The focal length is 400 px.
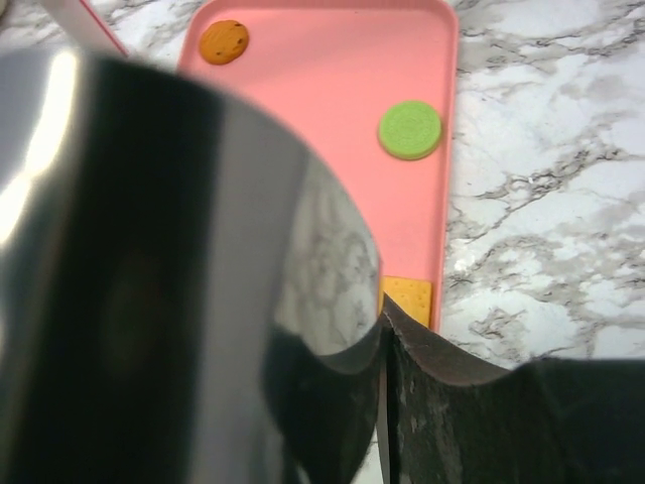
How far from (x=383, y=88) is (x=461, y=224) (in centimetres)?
12.1

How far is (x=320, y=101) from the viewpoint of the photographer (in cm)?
30.7

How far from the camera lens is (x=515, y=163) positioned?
0.276 m

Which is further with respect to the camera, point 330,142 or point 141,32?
point 141,32

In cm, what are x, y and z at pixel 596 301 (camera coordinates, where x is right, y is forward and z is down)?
(17.0, 24.5, 3.6)

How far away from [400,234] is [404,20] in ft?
0.593

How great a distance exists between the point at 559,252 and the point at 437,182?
0.300ft

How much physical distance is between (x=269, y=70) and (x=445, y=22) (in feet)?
0.474

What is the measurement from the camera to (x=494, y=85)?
29.4cm

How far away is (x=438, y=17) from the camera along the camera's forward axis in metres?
0.311

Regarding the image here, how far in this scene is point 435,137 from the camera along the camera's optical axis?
0.907ft

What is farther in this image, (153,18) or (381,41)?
(153,18)

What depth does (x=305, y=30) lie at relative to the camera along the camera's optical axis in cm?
32.7

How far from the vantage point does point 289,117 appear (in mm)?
307

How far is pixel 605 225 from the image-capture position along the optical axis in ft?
0.842

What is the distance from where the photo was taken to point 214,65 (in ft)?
1.083

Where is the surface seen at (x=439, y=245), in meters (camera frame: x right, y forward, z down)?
(0.074, 0.255, 0.000)

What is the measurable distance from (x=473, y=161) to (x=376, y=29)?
0.449 feet

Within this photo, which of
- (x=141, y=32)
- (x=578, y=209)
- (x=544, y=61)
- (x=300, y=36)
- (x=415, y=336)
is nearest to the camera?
(x=415, y=336)

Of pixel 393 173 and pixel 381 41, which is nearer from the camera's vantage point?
pixel 393 173

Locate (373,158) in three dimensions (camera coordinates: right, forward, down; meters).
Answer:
(0.035, 0.287, -0.063)

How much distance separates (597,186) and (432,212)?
11.2 centimetres

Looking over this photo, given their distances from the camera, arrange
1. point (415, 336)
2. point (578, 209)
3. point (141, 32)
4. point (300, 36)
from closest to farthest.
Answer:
point (415, 336)
point (578, 209)
point (300, 36)
point (141, 32)
